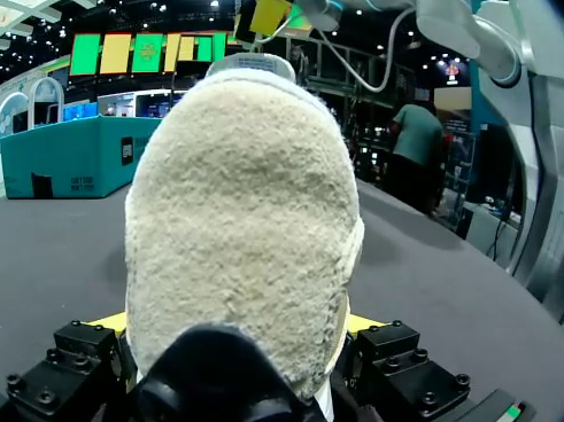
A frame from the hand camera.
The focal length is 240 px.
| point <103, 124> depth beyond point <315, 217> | 23.6 centimeters |
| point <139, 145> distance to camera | 45.7 centimeters |
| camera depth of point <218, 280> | 5.3 centimeters |
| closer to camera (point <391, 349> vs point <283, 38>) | Point <391, 349> |
